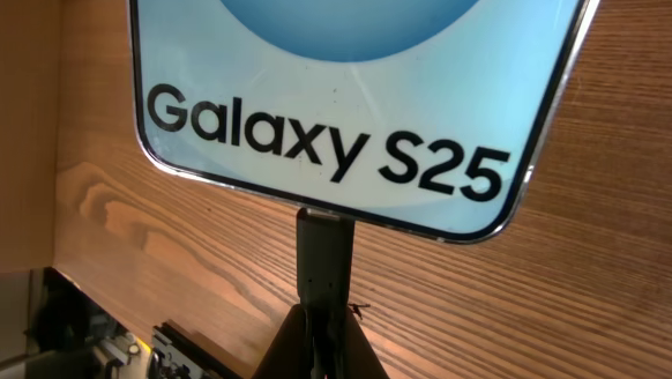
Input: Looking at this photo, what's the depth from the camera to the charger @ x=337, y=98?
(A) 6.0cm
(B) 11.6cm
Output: A
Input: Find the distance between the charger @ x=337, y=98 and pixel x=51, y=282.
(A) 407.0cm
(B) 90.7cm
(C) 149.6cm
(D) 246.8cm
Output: D
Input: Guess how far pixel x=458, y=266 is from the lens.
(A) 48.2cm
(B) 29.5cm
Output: B
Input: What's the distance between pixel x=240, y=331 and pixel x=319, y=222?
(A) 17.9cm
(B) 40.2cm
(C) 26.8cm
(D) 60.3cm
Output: B
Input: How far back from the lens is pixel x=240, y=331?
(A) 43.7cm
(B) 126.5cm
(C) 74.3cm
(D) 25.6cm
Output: A
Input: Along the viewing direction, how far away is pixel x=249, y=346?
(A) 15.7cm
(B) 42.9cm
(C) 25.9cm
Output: B
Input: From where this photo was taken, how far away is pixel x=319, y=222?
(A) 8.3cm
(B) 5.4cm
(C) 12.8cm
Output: A
